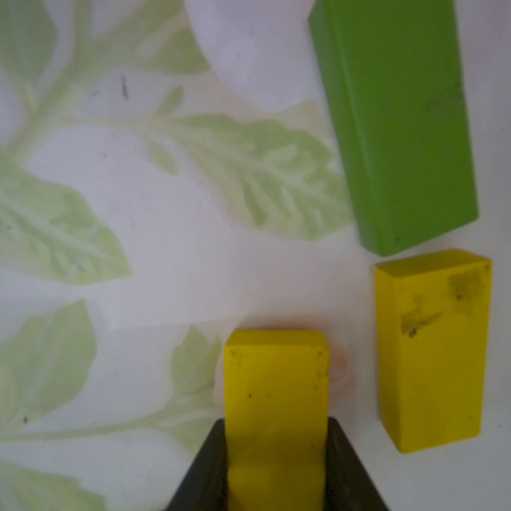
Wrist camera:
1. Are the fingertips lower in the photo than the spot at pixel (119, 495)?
no
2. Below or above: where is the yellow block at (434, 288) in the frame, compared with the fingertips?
above
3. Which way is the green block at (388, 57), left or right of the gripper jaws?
right
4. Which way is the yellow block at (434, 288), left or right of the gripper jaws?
right
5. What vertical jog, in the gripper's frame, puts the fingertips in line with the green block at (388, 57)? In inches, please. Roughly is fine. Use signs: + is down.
-4
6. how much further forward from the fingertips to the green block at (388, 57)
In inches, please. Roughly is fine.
1
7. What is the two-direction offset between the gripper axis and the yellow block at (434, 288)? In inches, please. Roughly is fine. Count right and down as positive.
[2, -2]
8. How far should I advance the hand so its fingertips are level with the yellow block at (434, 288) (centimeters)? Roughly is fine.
1
